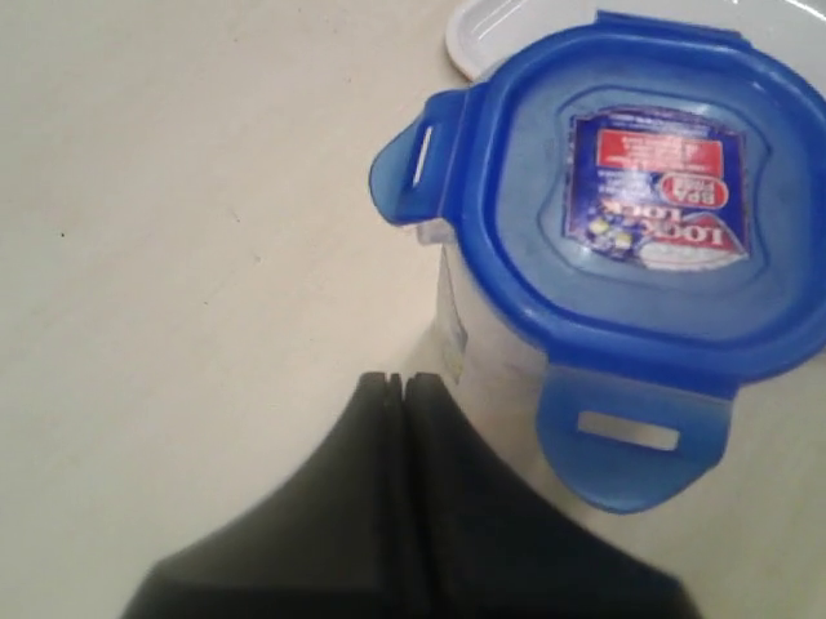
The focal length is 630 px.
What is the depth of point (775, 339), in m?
0.12
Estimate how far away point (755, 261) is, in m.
0.12
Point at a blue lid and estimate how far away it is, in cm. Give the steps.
Location: (626, 183)
Edges: (528, 47), (754, 379)
Size in the image = sqrt((754 - 528)**2 + (379 - 47)**2) = 402 px
Real size ~ 8.3 cm
Depth = focal length * real size / size in the image = 630 * 8.3 / 402 = 13.0 cm
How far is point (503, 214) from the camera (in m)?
0.13
